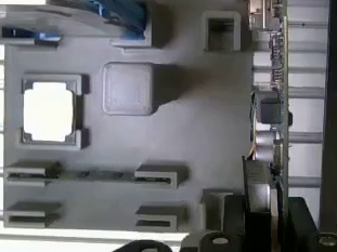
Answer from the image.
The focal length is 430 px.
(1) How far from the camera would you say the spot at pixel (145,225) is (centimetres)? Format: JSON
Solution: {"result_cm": 36.6}
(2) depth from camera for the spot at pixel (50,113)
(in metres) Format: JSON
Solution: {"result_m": 0.373}
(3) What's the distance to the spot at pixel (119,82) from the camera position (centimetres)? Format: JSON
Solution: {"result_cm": 23.3}
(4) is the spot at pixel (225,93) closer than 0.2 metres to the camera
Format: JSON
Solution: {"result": false}
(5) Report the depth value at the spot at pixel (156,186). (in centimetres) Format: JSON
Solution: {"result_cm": 35.9}
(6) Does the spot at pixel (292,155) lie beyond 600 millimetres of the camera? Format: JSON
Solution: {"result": false}
